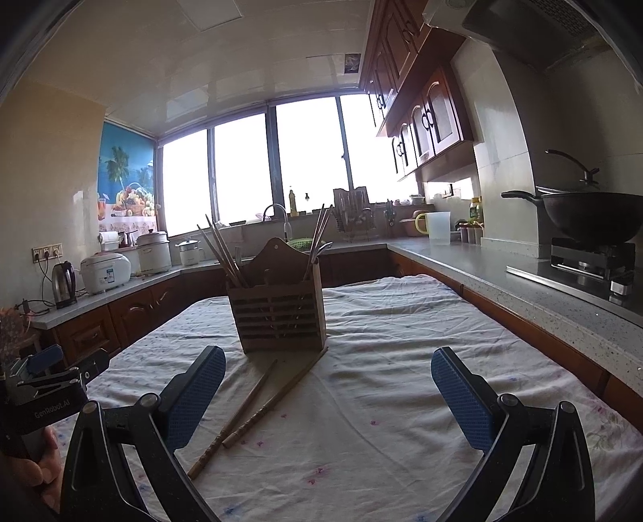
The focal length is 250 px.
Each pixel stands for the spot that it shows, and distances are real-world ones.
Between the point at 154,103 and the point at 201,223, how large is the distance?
133.6 centimetres

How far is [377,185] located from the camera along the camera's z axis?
209.6cm

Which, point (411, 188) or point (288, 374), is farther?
point (411, 188)

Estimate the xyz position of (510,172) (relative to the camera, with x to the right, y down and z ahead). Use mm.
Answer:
(631, -354, 615)

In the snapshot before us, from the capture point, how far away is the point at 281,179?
213.0 centimetres

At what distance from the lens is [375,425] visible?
8.28 inches

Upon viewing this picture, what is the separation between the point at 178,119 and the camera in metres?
1.831

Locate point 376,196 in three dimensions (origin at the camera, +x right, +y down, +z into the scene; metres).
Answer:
(0.452, -0.712, 2.109)

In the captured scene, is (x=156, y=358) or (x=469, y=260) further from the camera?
(x=469, y=260)

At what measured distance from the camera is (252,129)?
205.1 cm

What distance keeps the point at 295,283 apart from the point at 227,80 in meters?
2.095

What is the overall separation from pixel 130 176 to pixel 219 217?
41.77 inches

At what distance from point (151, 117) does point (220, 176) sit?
1025mm

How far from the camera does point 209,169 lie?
6.925 feet

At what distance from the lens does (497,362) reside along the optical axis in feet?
0.855

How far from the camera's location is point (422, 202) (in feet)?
6.599

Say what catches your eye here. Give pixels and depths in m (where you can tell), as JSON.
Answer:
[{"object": "stove", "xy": [581, 282]}, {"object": "wooden slatted utensil holder", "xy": [280, 309], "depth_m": 0.381}]
